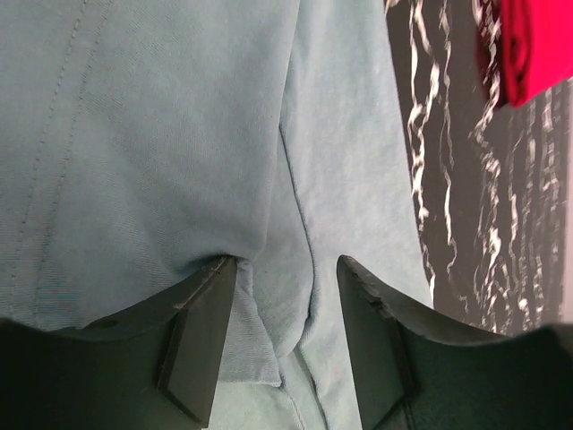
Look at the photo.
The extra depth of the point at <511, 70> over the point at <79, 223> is 0.199 meters.
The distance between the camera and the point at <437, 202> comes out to 0.269 meters.
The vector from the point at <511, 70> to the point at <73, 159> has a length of 0.358 meters.
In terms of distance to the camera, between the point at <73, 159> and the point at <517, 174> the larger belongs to the point at <517, 174>.
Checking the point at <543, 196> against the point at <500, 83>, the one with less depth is the point at <500, 83>.
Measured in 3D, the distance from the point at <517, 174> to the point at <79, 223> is 0.408 meters.
